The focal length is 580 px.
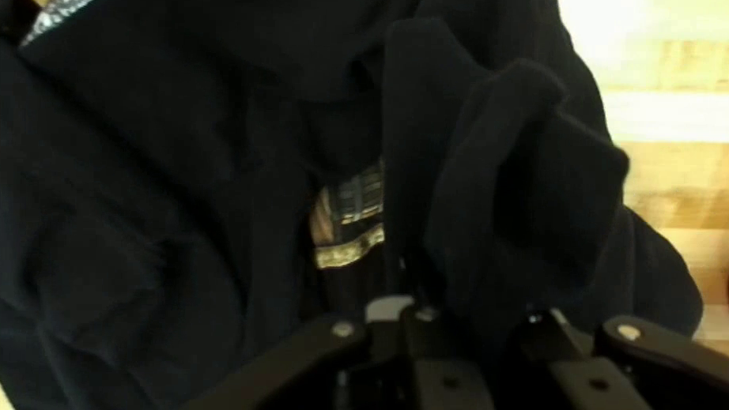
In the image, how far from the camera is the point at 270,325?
1.023 feet

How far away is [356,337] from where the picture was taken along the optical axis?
0.378 ft

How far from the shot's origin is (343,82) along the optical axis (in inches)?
10.37

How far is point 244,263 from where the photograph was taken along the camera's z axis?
0.31 metres

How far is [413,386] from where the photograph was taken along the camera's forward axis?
0.315 ft

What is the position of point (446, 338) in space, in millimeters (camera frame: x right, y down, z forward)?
(16, 27, 117)

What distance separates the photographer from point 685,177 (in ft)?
1.07

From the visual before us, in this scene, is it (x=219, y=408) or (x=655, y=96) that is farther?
(x=655, y=96)

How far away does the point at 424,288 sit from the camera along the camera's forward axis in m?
0.14

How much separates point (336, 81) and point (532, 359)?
0.18m

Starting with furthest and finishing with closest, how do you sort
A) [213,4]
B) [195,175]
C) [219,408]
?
[195,175] > [213,4] > [219,408]

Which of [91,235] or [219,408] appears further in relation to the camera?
[91,235]

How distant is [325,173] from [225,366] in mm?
132

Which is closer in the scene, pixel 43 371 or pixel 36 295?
pixel 36 295

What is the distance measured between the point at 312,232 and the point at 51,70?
14.7 centimetres

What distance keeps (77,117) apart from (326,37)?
128 mm

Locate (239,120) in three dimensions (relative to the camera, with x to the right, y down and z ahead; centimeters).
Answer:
(-6.2, -4.2, 28.7)

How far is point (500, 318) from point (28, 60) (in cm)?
25.3

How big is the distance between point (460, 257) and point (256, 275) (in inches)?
7.78

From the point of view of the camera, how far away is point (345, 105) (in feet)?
0.90

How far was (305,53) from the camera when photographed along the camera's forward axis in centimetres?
26.1

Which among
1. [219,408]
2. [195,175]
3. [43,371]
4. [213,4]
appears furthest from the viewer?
[43,371]

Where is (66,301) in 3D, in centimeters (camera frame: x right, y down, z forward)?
(-15.8, 5.1, 30.0)
